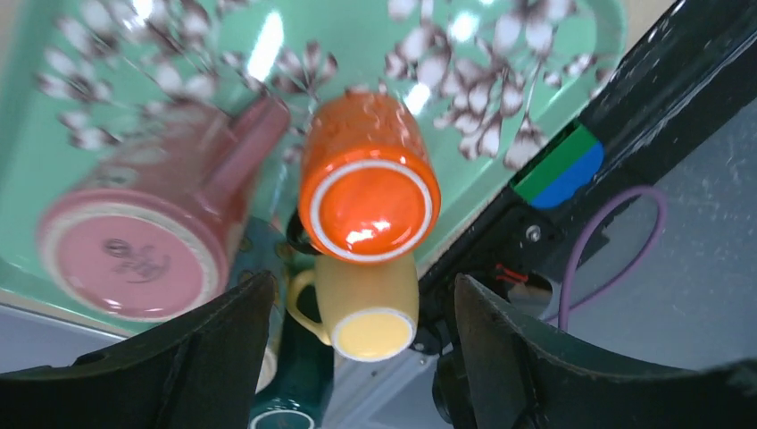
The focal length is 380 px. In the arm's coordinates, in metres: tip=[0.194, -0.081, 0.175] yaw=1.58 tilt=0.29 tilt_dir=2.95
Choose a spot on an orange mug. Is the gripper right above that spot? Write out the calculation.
Orange mug: at (366, 214)
Where the gripper would land: (361, 191)
Error right in the image ≈ 0.003 m
Error up in the image ≈ -0.015 m
Image right, in the arm's axes = (cos(yaw), sin(yaw)) = (cos(1.58), sin(1.58)) = (-0.009, 1.000)
Image up, in the arm's axes = (-sin(yaw), cos(yaw)) = (-1.000, -0.009)
Move = error right * image right + error up * image up = 0.003 * (-0.009, 1.000) + (-0.015) * (-1.000, -0.009) = (0.015, 0.003) m
Target = tip + move = (0.194, -0.081) + (0.015, 0.003) = (0.209, -0.078) m
Length of the move = sqrt(0.015^2 + 0.003^2) = 0.015 m
Lined up (within 0.02 m)? 0.015 < 0.02, so yes
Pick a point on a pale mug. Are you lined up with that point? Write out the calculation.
Pale mug: at (366, 294)
Where the gripper would land: (361, 191)
Error right in the image ≈ 0.001 m
Error up in the image ≈ -0.072 m
Image right, in the arm's axes = (cos(yaw), sin(yaw)) = (cos(1.58), sin(1.58)) = (-0.009, 1.000)
Image up, in the arm's axes = (-sin(yaw), cos(yaw)) = (-1.000, -0.009)
Move = error right * image right + error up * image up = 0.001 * (-0.009, 1.000) + (-0.072) * (-1.000, -0.009) = (0.072, 0.002) m
Target = tip + move = (0.194, -0.081) + (0.072, 0.002) = (0.266, -0.079) m
Length of the move = sqrt(0.072^2 + 0.002^2) = 0.072 m
Lined up (within 0.02 m)? 0.072 >= 0.02, so no
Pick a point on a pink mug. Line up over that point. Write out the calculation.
Pink mug: at (140, 232)
Where the gripper would land: (361, 191)
Error right in the image ≈ -0.101 m
Error up in the image ≈ 0.000 m
Image right, in the arm's axes = (cos(yaw), sin(yaw)) = (cos(1.58), sin(1.58)) = (-0.009, 1.000)
Image up, in the arm's axes = (-sin(yaw), cos(yaw)) = (-1.000, -0.009)
Move = error right * image right + error up * image up = -0.101 * (-0.009, 1.000) + 0.000 * (-1.000, -0.009) = (0.001, -0.101) m
Target = tip + move = (0.194, -0.081) + (0.001, -0.101) = (0.195, -0.182) m
Length of the move = sqrt(0.001^2 + (-0.101)^2) = 0.101 m
Already lined up (within 0.02 m)? 0.101 >= 0.02, so no
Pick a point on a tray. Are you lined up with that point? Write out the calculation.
Tray: at (495, 67)
Where the gripper would land: (361, 191)
Error right in the image ≈ 0.095 m
Error up in the image ≈ 0.048 m
Image right, in the arm's axes = (cos(yaw), sin(yaw)) = (cos(1.58), sin(1.58)) = (-0.009, 1.000)
Image up, in the arm's axes = (-sin(yaw), cos(yaw)) = (-1.000, -0.009)
Move = error right * image right + error up * image up = 0.095 * (-0.009, 1.000) + 0.048 * (-1.000, -0.009) = (-0.049, 0.095) m
Target = tip + move = (0.194, -0.081) + (-0.049, 0.095) = (0.145, 0.014) m
Length of the move = sqrt((-0.049)^2 + 0.095^2) = 0.107 m
Lined up (within 0.02 m)? 0.107 >= 0.02, so no
